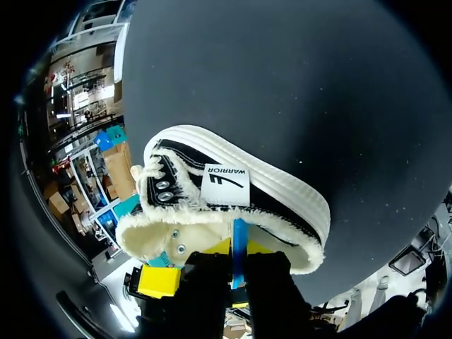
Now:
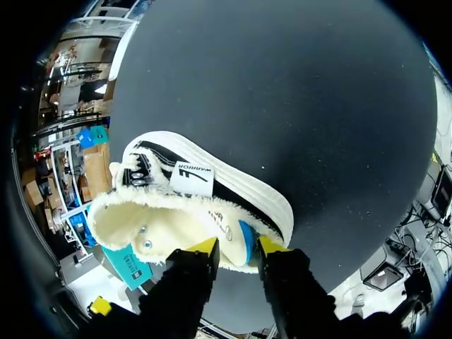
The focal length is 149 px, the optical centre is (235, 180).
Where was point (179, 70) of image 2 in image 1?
[189, 60]
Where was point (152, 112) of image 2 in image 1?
[167, 107]
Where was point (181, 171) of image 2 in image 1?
[212, 176]
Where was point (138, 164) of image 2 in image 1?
[161, 169]
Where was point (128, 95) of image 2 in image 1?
[139, 93]
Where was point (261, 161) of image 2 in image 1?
[297, 154]
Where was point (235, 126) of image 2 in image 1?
[264, 116]
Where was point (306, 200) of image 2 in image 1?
[344, 195]
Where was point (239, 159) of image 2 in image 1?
[271, 152]
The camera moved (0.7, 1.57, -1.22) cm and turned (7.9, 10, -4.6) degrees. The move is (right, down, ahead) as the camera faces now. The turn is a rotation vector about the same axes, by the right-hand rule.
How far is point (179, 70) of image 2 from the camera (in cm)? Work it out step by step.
Same point in image 1: (189, 60)
Lens distortion: too large to triangulate
Depth by eye ~ 15.3 cm
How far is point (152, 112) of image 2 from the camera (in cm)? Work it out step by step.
Same point in image 1: (167, 107)
Lens distortion: too large to triangulate
Depth by eye ~ 20.0 cm
